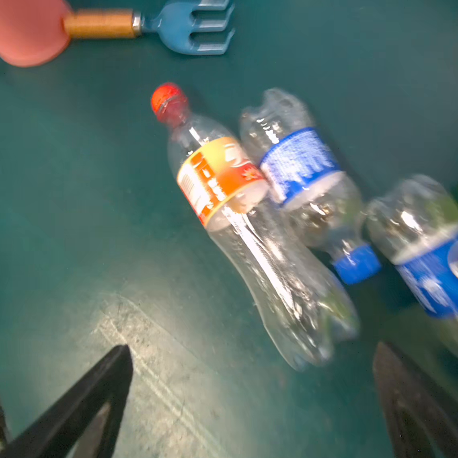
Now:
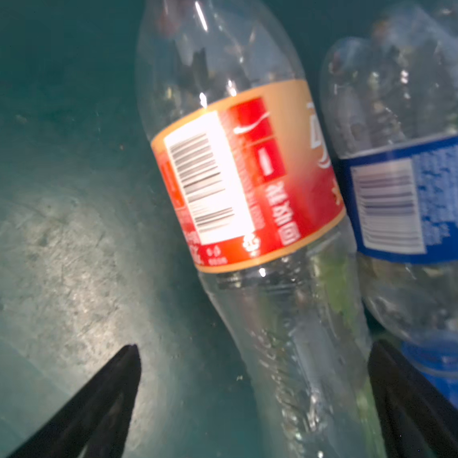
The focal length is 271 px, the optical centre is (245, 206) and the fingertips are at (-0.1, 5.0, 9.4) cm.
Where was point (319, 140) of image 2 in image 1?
[235, 156]
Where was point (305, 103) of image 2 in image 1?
[223, 145]
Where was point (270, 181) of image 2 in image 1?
[209, 179]
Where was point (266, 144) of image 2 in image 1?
[205, 166]
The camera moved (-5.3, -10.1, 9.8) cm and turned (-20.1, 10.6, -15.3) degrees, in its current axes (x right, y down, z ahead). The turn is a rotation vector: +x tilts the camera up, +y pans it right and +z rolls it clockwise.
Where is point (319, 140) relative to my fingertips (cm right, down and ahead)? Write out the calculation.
Same point in image 1: (235, 156)
Lens distortion: small
With the camera's turn undone = (235, 156) rotated by (20.1, -10.6, 15.3) degrees = (209, 36)
Disparity in x = 209 − 319 = -110 px
Pixels from centre = 209 − 245 = -36 px
Depth = (focal length × move right − pixels from centre × move ahead) ÷ disparity = (271 × (-5.3) − (-36) × 9.8) ÷ (-110) = (-1436.3 − (-352.8)) ÷ (-110) = -1083.5 ÷ (-110) = 9.8 cm
Right of the camera = (x − centre x) × depth ÷ focal length = (319 − 245) × 9.8 ÷ 271 = 2.7 cm
Down from the camera = (y − centre y) × depth ÷ focal length = (140 − 206) × 9.8 ÷ 271 = -2.4 cm
From the fingertips = (right, down, depth) − fingertips = (2.7, -2.4, 9.8) − (-0.1, 5.0, 9.4) = (2.8, -7.4, 0.4) cm
Between the fingers? no
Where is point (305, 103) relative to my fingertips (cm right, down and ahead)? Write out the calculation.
Same point in image 1: (223, 145)
Lens distortion: small
With the camera's turn undone = (223, 145) rotated by (20.1, -10.6, 15.3) degrees = (198, 16)
Disparity in x = 198 − 305 = -107 px
Pixels from centre = 198 − 245 = -47 px
Depth = (focal length × move right − pixels from centre × move ahead) ÷ disparity = (271 × (-5.3) − (-47) × 9.8) ÷ (-107) = (-1436.3 − (-460.6)) ÷ (-107) = -975.7 ÷ (-107) = 9.1 cm
Right of the camera ≈ 2.0 cm
Down from the camera ≈ -3.3 cm
From the fingertips = (right, down, depth) − fingertips = (2.0, -3.3, 9.1) − (-0.1, 5.0, 9.4) = (2.1, -8.3, -0.3) cm
Between the fingers? no
